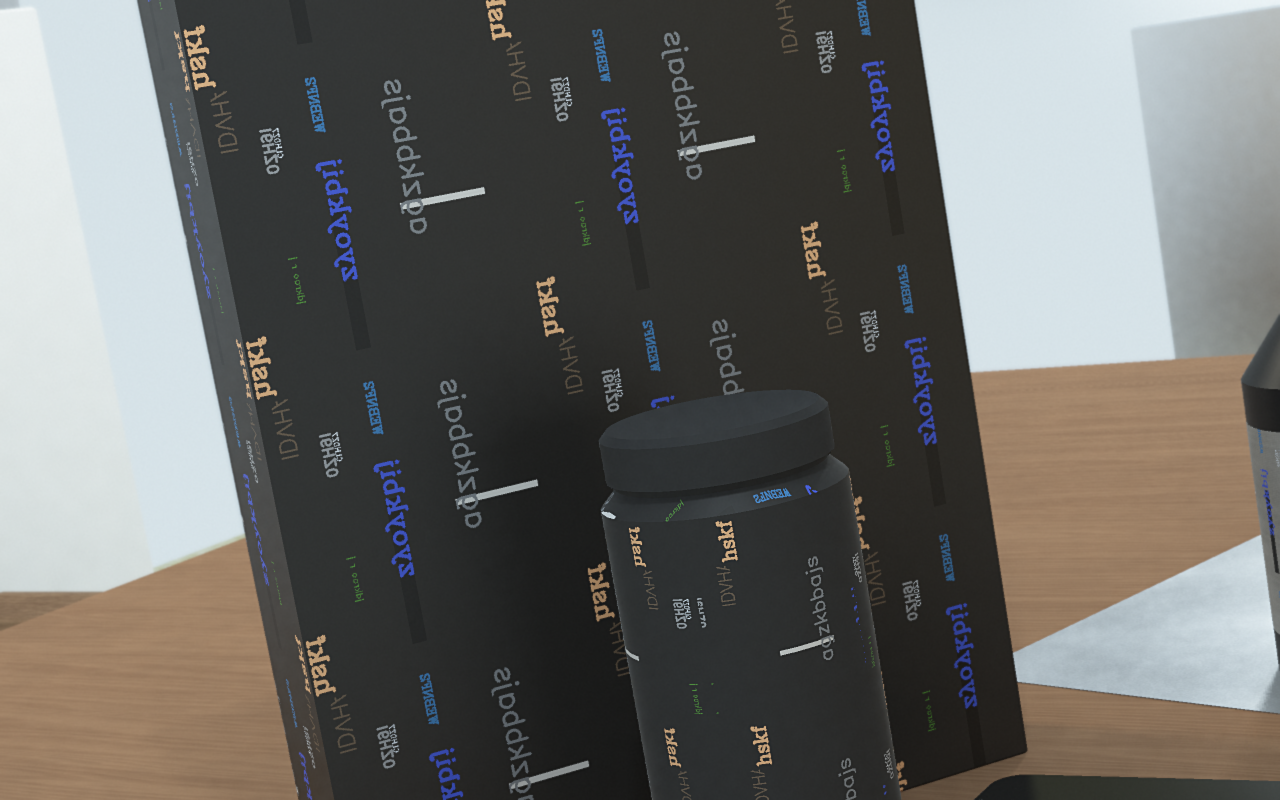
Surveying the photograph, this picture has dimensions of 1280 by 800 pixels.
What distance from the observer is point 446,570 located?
633mm

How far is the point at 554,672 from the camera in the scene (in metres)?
0.65

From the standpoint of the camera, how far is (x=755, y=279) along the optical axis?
661 mm

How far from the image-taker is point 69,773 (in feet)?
2.87

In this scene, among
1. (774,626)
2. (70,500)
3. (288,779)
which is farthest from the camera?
(70,500)

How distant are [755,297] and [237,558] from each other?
653 millimetres

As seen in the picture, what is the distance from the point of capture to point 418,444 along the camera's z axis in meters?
0.63

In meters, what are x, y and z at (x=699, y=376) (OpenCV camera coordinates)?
(0.017, -0.007, 0.657)

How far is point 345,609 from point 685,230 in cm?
14.6

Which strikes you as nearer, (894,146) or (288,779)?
(894,146)

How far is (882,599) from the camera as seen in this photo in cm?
68.5

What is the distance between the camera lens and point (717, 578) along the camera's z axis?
55.4 cm

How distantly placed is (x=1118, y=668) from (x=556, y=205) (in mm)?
279

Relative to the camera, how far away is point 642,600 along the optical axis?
0.57 meters

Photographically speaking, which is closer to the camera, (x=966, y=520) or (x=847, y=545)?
(x=847, y=545)

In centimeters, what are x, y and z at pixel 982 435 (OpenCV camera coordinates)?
(18.8, 1.9, 123.3)

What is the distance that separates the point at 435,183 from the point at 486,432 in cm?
7.1

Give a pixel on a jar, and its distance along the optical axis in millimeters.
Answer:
[745,602], 554 millimeters
